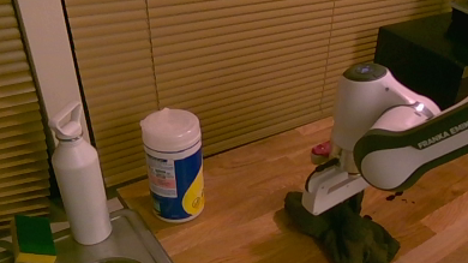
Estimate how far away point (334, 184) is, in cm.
82.0
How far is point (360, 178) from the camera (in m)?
0.864
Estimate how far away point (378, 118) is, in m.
0.751
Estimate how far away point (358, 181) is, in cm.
86.5
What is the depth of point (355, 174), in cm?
83.1
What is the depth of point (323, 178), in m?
0.804
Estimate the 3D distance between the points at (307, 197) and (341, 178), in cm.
6.7
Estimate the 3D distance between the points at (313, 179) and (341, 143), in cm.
7.6
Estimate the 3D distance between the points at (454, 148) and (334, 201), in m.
0.287
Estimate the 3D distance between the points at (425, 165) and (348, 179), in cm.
22.3
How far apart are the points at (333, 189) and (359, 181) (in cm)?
6.3
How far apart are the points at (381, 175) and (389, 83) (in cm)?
14.9
